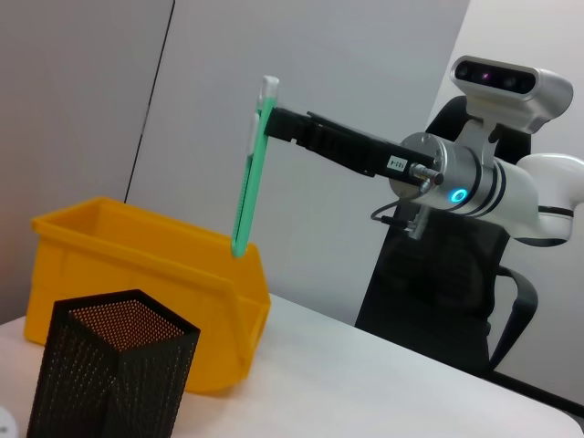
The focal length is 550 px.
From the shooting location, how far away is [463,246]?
6.731 feet

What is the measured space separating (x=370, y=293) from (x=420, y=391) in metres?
1.401

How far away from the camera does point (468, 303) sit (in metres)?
2.045

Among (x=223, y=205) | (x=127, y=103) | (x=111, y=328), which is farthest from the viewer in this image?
(x=223, y=205)

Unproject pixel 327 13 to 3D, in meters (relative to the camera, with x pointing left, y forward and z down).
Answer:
(-0.058, 0.774, -0.288)

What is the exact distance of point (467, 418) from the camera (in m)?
0.627

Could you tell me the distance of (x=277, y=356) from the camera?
63.7 centimetres

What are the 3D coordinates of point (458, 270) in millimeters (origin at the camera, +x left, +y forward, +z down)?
(-637, 2051, 183)

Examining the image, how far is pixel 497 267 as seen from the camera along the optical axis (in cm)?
202.3

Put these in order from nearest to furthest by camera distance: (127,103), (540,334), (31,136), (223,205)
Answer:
1. (31,136)
2. (127,103)
3. (223,205)
4. (540,334)

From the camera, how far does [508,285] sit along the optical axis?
2302 millimetres

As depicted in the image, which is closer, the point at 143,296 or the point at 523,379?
the point at 143,296

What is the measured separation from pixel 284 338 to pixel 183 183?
303 mm

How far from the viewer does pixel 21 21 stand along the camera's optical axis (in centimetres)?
49.5

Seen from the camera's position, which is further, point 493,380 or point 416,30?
point 493,380

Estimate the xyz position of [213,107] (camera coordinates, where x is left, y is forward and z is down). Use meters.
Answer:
(0.106, 0.822, -0.168)

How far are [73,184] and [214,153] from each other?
225 mm

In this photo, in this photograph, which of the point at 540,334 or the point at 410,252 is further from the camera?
the point at 540,334

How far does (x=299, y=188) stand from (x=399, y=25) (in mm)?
264

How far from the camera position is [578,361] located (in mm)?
2597

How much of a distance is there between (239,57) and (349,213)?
0.276m

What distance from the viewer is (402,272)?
6.912 ft

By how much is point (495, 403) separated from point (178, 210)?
20.30 inches
